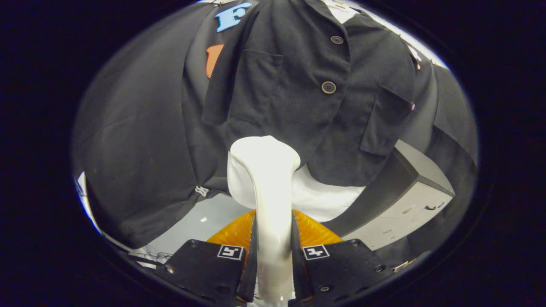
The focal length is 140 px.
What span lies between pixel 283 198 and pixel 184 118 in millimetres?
930

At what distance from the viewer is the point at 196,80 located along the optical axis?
60.3 cm

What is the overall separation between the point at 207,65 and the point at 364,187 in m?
0.988

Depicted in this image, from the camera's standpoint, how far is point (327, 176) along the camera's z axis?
10.36 inches

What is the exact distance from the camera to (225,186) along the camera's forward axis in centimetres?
115.9

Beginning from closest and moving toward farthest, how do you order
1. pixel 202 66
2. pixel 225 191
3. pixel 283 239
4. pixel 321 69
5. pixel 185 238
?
pixel 283 239
pixel 321 69
pixel 202 66
pixel 185 238
pixel 225 191

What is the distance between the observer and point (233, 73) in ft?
0.647

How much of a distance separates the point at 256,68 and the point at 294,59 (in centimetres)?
6.4

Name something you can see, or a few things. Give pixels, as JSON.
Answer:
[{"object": "pale grey box-shaped cabinet", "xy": [409, 209]}]

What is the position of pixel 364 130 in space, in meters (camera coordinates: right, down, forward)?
(0.161, -0.053, 0.211)

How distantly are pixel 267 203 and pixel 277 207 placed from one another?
11mm

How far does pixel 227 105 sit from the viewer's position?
0.235 metres

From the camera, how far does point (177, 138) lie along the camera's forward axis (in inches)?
29.35

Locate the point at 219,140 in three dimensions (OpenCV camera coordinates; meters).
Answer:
(-0.406, -0.126, 0.917)

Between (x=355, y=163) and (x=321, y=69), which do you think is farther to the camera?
(x=355, y=163)

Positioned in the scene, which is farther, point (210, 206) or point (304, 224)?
point (210, 206)

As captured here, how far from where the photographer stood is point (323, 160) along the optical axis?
0.247m

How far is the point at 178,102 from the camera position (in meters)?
0.623
